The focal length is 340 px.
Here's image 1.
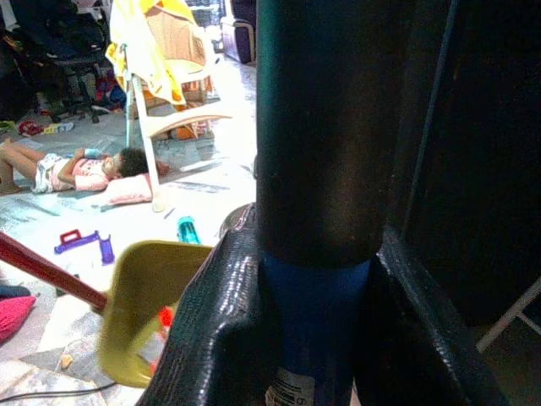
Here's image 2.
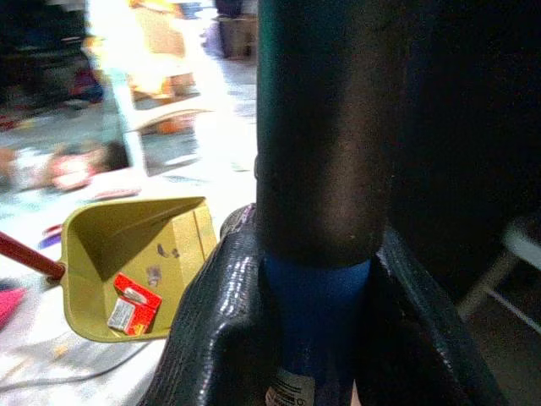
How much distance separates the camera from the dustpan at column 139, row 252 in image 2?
around 29 inches
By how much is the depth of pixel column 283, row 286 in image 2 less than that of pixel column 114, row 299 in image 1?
16 inches
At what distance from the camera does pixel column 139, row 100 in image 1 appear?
around 60 inches
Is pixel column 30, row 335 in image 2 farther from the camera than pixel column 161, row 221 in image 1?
no
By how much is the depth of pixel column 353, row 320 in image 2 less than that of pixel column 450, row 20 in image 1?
18 inches
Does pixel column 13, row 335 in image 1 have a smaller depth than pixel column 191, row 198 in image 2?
no
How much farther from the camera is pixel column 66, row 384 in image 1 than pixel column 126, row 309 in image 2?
9 inches
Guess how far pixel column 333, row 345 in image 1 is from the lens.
around 3 inches
